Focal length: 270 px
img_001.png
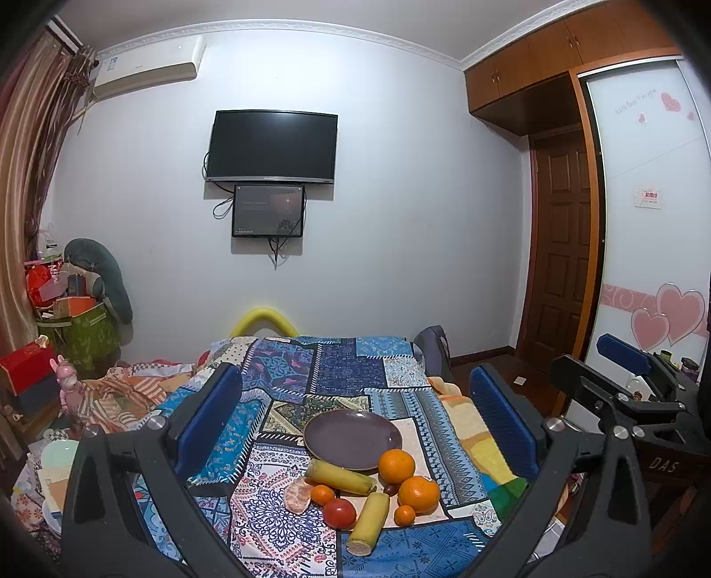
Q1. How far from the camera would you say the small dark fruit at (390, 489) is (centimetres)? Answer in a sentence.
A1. The small dark fruit at (390, 489) has a depth from the camera of 35.6 centimeters.

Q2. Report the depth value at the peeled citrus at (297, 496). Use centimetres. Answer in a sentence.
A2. In this image, the depth of the peeled citrus at (297, 496) is roughly 32.3 centimeters.

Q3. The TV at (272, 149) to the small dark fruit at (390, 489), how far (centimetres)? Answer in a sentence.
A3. From the TV at (272, 149) to the small dark fruit at (390, 489) it is 155.5 centimeters.

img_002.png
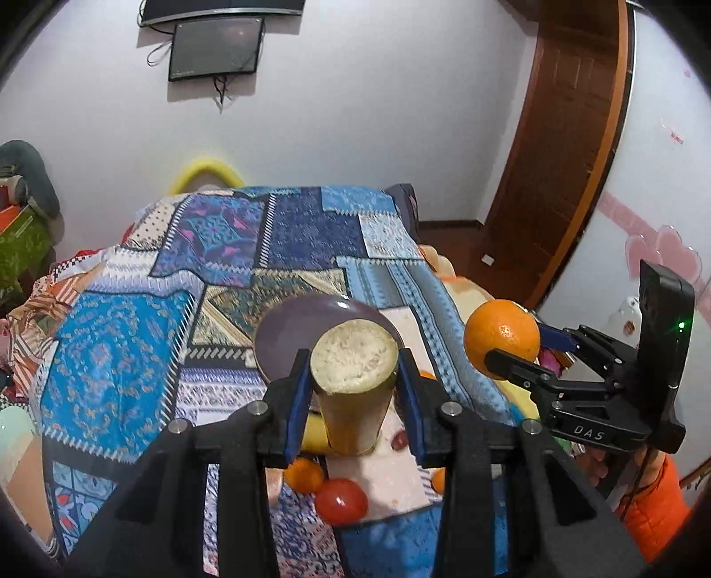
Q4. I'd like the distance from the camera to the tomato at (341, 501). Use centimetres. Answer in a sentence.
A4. In camera coordinates, the tomato at (341, 501) has a depth of 17.8 centimeters.

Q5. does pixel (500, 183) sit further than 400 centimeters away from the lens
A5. no

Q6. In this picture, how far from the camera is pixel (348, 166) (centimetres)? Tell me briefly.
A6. In camera coordinates, pixel (348, 166) has a depth of 142.8 centimeters.

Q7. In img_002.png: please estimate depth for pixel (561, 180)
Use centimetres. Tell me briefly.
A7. Pixel (561, 180) sits 143.3 centimeters from the camera.

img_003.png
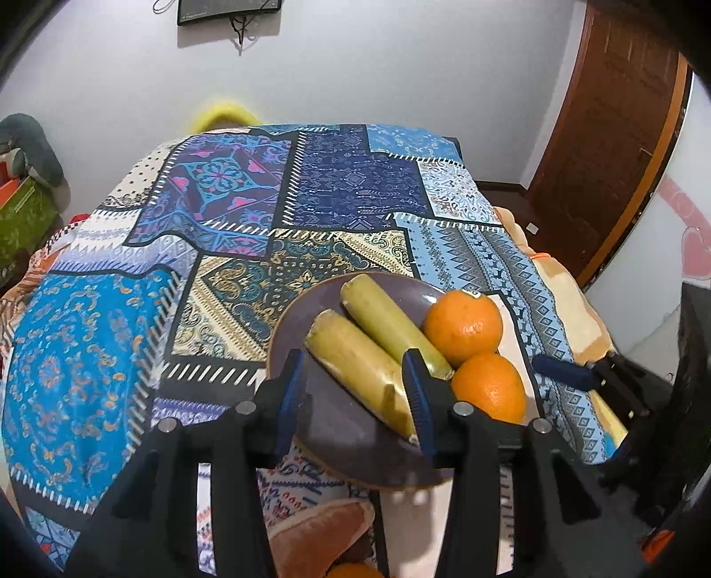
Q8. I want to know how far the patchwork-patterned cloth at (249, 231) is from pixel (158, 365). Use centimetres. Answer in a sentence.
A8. The direct distance between the patchwork-patterned cloth at (249, 231) and pixel (158, 365) works out to 18.4 centimeters.

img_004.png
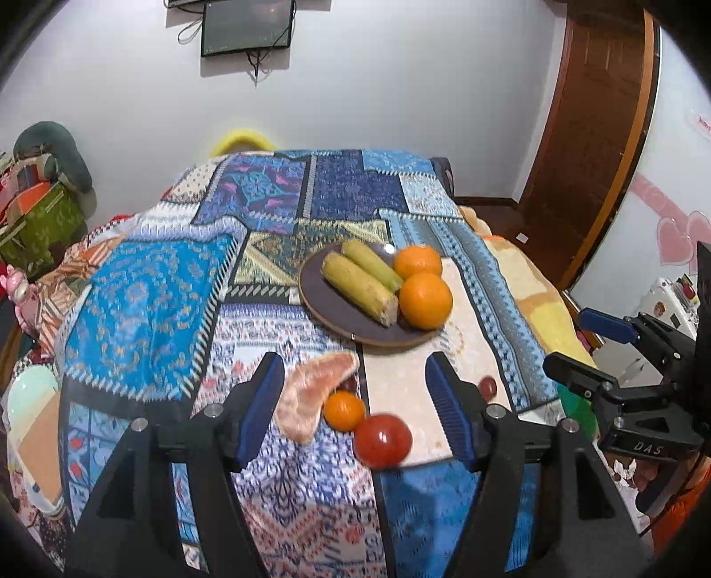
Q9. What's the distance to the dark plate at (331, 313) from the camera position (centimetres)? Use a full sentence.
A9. The camera's distance to the dark plate at (331, 313) comes out to 30.8 centimeters.

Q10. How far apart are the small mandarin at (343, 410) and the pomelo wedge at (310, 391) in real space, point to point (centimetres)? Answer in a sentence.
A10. A string stretched from the small mandarin at (343, 410) to the pomelo wedge at (310, 391) would measure 3.7 centimeters.

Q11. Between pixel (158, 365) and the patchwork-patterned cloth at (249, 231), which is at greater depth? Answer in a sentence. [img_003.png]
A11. Given pixel (158, 365) and the patchwork-patterned cloth at (249, 231), the farther one from the lens is the patchwork-patterned cloth at (249, 231).

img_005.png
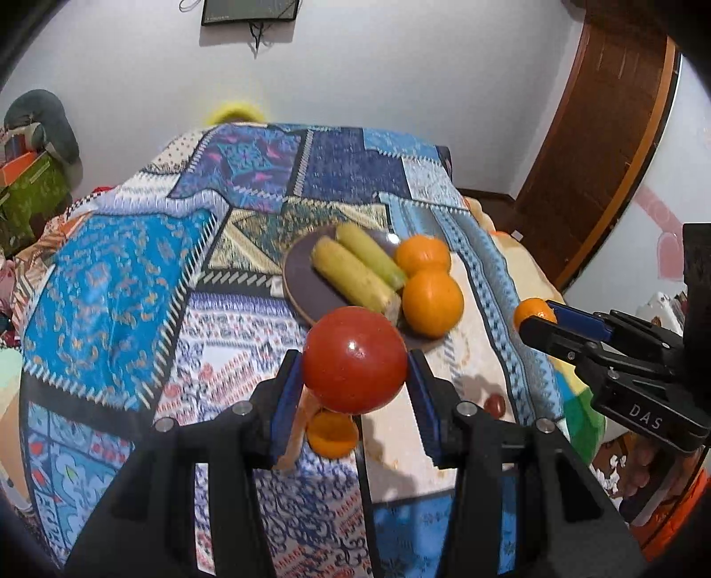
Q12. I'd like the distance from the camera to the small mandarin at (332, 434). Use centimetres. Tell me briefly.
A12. The depth of the small mandarin at (332, 434) is 16.8 centimeters.

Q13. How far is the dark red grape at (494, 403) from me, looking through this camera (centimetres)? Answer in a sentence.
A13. The picture puts the dark red grape at (494, 403) at a depth of 22.3 centimeters.

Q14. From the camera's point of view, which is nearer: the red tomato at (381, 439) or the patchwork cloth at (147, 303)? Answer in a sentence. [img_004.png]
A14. In the comparison between the red tomato at (381, 439) and the patchwork cloth at (147, 303), the closer to the camera is the red tomato.

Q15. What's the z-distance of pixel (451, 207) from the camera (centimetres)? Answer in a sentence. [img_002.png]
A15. Seen from the camera, pixel (451, 207) lies at a depth of 201.8 centimeters.

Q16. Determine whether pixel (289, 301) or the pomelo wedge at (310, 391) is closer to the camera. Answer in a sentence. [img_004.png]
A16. Looking at pixel (289, 301) and the pomelo wedge at (310, 391), what sits nearer the lens is the pomelo wedge at (310, 391).

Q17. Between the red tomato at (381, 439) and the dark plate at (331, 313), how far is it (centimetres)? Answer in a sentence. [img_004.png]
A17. distance from the dark plate at (331, 313) to the red tomato at (381, 439) is roughly 15.6 centimeters

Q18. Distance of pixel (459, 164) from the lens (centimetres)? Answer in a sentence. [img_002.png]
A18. Relative to the camera, pixel (459, 164) sits at a depth of 175.5 centimeters.

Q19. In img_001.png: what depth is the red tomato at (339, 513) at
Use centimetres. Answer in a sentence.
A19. Relative to the camera, the red tomato at (339, 513) sits at a depth of 28.1 centimeters.

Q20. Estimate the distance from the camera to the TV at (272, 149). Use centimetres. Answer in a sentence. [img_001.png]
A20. Measured from the camera, the TV at (272, 149) is 133.1 centimeters away.

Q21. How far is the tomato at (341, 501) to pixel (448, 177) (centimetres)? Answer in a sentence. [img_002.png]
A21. The tomato at (341, 501) and pixel (448, 177) sit about 200.4 centimeters from each other.

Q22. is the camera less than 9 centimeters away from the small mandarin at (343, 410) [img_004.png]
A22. no

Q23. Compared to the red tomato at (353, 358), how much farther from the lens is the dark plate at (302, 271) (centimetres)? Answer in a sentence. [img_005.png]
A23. From the viewpoint, the dark plate at (302, 271) is farther than the red tomato at (353, 358) by approximately 17.9 centimeters.

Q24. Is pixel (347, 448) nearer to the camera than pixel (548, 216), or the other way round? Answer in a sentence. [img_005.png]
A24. Of pixel (548, 216) and pixel (347, 448), the shallower in depth is pixel (347, 448).

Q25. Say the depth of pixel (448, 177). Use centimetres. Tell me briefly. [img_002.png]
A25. The distance from the camera to pixel (448, 177) is 179.4 centimeters.

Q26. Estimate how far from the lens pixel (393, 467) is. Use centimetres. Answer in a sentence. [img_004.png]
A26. Relative to the camera, pixel (393, 467) sits at a depth of 20.0 centimeters.

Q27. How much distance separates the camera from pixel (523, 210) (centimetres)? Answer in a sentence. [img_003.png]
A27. The estimated depth of pixel (523, 210) from the camera is 171.7 centimeters.

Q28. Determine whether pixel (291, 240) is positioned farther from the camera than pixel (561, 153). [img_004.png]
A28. no

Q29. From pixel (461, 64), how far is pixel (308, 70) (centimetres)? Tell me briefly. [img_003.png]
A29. The distance separating pixel (461, 64) and pixel (308, 70) is roughly 79.8 centimeters.

